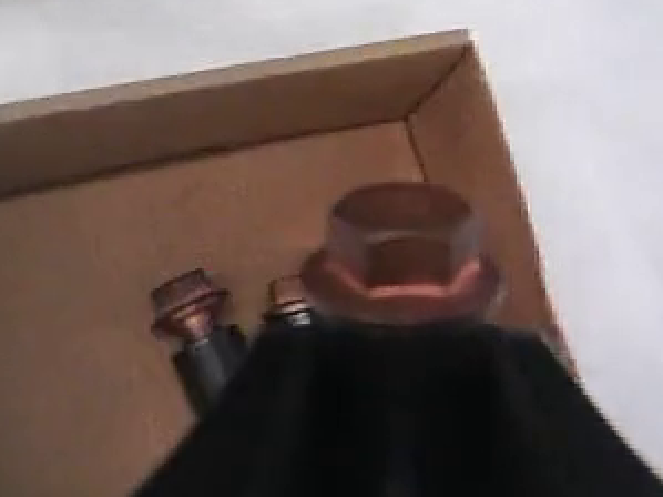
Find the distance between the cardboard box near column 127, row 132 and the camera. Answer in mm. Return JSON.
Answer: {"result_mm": 247}
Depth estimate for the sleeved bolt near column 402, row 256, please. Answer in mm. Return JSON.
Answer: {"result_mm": 104}
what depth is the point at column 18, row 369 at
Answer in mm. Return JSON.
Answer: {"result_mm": 256}
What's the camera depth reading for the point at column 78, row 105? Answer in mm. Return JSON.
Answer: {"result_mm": 225}
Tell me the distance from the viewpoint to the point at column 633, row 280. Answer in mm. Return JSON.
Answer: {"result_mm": 329}
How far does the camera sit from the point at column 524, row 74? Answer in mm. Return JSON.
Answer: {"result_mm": 335}
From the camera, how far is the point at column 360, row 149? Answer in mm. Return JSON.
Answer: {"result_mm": 294}
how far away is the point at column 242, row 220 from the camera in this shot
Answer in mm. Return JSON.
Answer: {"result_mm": 279}
